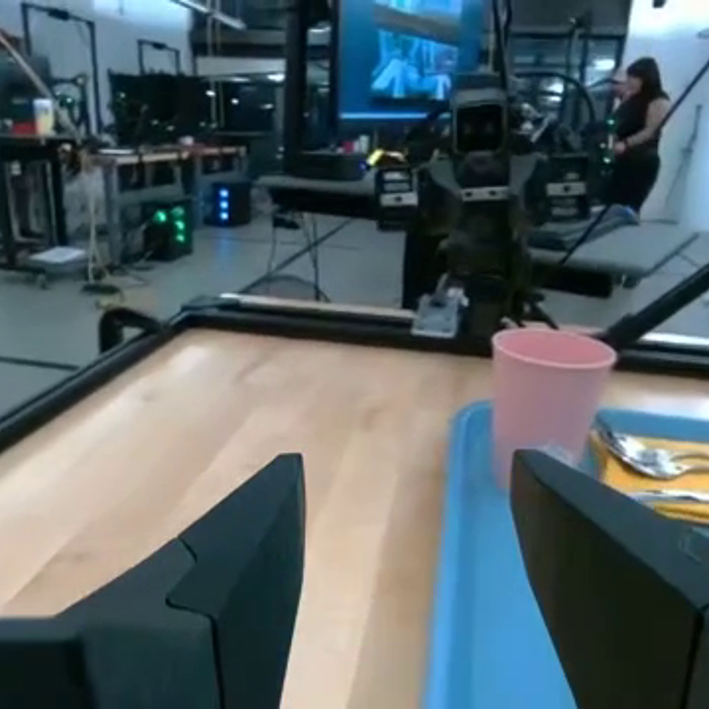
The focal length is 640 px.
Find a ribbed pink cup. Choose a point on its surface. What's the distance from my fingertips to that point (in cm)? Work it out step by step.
Where the fingertips would meet: at (403, 472), depth: about 11.0 cm
Ribbed pink cup: at (546, 392), depth: about 41.7 cm
Ahead = object depth - fingertip depth = 41.7 - 11.0 = 30.7 cm
Right of the fingertips: about 12.2 cm
Down from the fingertips: about 0.2 cm
Total distance = sqrt(ahead^2 + right^2 + down^2) = sqrt(30.7^2 + 12.2^2 + 0.2^2) = 33.0 cm
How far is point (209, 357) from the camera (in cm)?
71.1
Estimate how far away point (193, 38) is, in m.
5.010
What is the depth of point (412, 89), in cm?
134.7
